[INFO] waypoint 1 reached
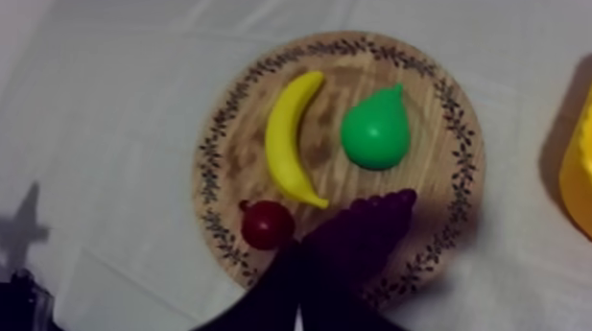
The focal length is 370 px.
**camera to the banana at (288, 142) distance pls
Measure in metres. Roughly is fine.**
About 0.36 meters.

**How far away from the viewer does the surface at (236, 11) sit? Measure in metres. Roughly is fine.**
About 0.47 meters.

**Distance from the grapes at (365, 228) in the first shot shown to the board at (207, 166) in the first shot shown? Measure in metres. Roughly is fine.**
About 0.19 meters.

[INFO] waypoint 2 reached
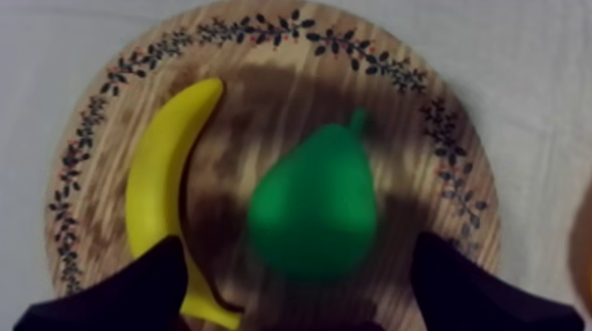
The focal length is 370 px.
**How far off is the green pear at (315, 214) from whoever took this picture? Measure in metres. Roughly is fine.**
About 0.17 meters.

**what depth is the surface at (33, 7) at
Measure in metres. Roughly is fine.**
About 0.27 meters.

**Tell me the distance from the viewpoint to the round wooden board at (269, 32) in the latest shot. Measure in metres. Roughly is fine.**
About 0.22 meters.

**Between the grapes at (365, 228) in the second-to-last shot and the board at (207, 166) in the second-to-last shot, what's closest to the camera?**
The grapes.

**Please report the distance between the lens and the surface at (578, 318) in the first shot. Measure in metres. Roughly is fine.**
About 0.26 meters.

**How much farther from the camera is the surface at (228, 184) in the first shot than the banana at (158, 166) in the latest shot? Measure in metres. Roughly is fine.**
0.20 meters.

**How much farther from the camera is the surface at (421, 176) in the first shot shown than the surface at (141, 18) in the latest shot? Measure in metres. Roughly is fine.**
0.10 meters.

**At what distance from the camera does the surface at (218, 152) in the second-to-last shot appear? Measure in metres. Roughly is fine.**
About 0.40 meters.

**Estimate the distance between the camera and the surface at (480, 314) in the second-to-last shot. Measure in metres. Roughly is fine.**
About 0.29 meters.

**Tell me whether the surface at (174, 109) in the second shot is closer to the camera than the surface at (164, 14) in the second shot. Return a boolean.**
True

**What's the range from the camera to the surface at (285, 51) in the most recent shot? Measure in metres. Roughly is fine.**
About 0.22 meters.

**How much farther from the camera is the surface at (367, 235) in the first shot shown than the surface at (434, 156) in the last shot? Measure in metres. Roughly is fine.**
0.10 meters.

